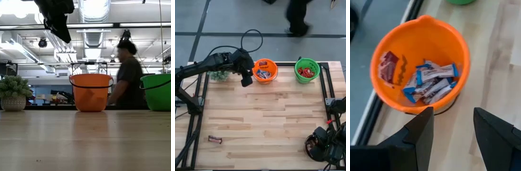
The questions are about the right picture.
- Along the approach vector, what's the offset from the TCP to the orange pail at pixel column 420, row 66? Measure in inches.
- Approx. 10.5 inches.
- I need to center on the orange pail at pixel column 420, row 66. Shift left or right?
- Left.
